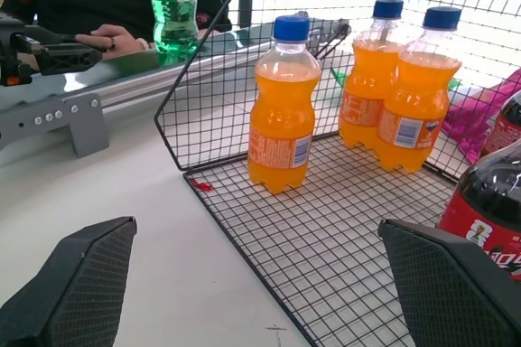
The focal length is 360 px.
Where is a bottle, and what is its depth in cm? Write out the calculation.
Location: (287, 71)
Opposite edges: (276, 194), (292, 15)
Apparent size = sqrt((292 - 276)**2 + (194 - 15)**2) = 180 px
Physical size ~ 15.9 cm
Depth = focal length * physical size / apparent size = 360 * 15.9 / 180 = 31.8 cm
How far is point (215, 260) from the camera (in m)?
0.290
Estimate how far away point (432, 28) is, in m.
0.307
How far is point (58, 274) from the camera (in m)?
0.066
